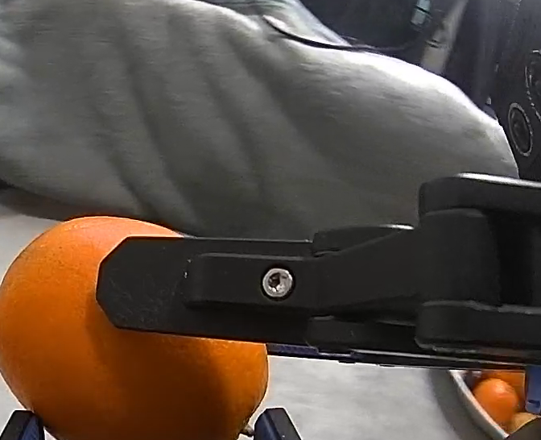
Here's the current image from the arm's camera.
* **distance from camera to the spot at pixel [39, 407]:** 10.0 cm
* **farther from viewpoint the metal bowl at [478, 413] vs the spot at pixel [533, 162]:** the metal bowl at [478, 413]
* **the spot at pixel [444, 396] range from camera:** 35.7 cm
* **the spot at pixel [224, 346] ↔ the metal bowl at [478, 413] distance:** 28.7 cm
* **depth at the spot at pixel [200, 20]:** 34.1 cm
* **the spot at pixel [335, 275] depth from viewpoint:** 7.5 cm
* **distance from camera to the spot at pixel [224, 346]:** 10.6 cm
